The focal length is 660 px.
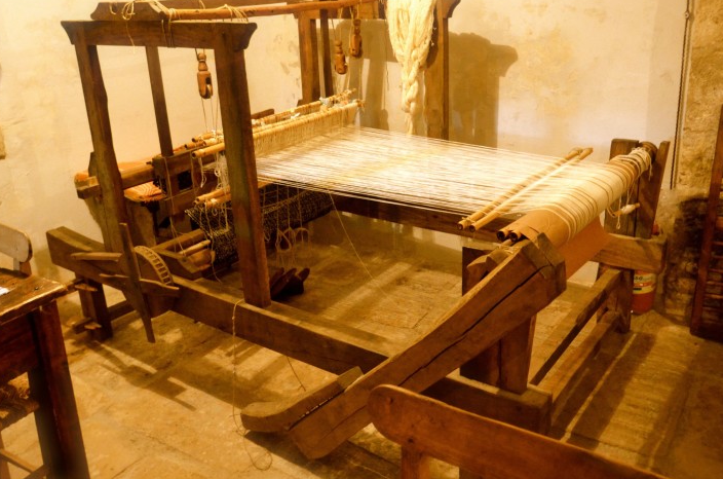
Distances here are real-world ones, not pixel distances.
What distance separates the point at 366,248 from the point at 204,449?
83.2 inches

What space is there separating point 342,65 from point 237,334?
59.2 inches

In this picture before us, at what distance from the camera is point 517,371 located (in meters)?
2.03

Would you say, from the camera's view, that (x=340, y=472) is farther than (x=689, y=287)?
No

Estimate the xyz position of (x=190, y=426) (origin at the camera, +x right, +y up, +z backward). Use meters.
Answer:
(-0.72, -0.78, -2.83)

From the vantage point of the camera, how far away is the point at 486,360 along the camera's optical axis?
6.85 ft

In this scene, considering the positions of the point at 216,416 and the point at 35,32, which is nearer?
the point at 216,416

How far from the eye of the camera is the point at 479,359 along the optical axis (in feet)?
6.94

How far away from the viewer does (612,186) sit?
2.30 meters

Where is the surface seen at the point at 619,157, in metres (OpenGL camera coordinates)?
(1.03, 0.33, -2.61)

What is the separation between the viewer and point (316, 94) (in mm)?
3703

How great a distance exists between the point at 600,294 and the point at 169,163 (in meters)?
1.96

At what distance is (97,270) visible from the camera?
10.2 ft

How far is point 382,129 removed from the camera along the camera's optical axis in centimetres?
430

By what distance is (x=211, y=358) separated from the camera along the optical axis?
3.32m

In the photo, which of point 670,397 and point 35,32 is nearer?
point 670,397

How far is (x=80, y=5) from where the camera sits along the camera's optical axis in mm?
3802

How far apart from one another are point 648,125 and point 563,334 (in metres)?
1.40

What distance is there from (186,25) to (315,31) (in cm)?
152

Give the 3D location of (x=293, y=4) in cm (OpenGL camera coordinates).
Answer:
(-30, 102, -285)

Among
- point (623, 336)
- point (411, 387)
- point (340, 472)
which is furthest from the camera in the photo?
point (623, 336)

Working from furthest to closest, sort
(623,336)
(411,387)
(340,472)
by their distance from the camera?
1. (623,336)
2. (340,472)
3. (411,387)

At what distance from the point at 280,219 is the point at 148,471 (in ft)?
4.88
